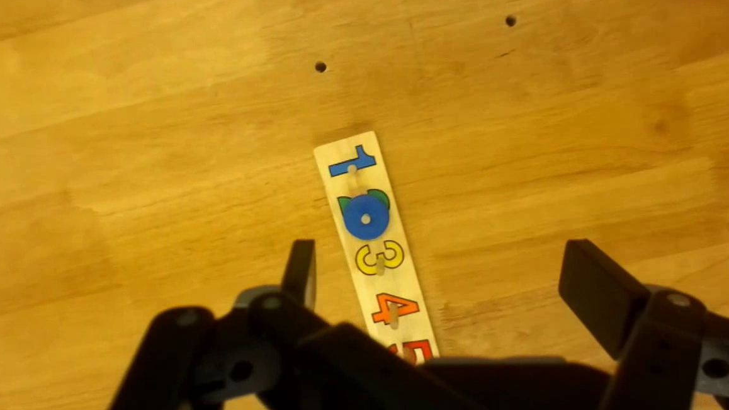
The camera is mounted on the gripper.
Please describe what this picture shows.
The picture shows a wooden board with colored numerals and pegs, one of which holds a blue ring, lying on a wooden surface between the dark jaws of a gripper.
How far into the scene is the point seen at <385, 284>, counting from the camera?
15.6 inches.
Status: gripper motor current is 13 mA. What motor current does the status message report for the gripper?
The reported gripper motor current is 13 mA.
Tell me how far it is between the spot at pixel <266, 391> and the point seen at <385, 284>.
11.3 inches.
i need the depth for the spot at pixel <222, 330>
4.3 inches.
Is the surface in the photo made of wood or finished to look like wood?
Yes, it is.
